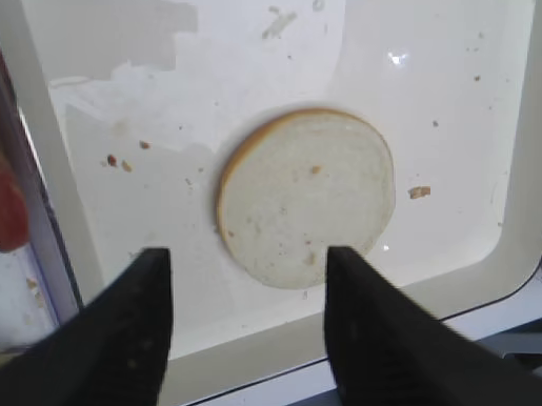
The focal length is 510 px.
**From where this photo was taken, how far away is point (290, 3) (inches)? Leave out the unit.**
8.4

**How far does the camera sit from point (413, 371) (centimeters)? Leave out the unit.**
7.1

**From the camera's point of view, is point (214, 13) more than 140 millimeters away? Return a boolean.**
true

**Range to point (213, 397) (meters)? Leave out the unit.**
0.276

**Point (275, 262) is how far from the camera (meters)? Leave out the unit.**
0.274

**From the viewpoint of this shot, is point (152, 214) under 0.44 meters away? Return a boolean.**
true

